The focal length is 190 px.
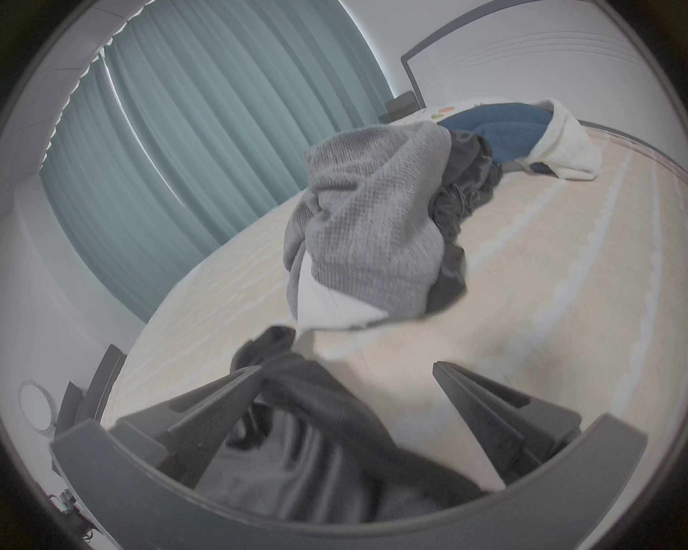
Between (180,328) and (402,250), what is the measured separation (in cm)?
53.6

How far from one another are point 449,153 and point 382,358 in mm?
205

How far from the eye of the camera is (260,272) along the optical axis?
13.54 inches

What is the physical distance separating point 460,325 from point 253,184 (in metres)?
1.408

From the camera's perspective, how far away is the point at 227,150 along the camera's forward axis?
3.173 feet

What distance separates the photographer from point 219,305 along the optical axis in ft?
1.088

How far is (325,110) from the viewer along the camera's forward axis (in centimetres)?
98.6

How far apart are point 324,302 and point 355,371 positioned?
0.057 meters

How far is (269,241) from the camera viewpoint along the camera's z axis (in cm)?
46.9

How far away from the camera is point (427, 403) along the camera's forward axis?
0.090 meters

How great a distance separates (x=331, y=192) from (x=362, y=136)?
2.66 inches

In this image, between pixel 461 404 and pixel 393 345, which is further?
pixel 393 345

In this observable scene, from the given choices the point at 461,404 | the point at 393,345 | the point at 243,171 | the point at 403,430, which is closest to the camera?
the point at 461,404

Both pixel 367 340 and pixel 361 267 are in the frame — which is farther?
pixel 367 340

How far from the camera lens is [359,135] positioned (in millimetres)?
151

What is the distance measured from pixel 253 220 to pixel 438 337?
1437 millimetres

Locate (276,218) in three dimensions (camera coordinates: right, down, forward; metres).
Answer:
(-0.262, -0.220, 0.678)

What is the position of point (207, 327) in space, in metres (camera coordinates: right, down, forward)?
(-0.254, 0.098, 0.292)

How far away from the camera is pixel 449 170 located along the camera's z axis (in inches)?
6.50

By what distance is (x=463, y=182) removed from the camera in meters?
0.178

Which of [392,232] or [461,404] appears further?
[392,232]

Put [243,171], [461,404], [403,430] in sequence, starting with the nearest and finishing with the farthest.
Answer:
[461,404], [403,430], [243,171]

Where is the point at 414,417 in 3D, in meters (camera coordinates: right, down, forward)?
(0.041, 0.082, 0.087)
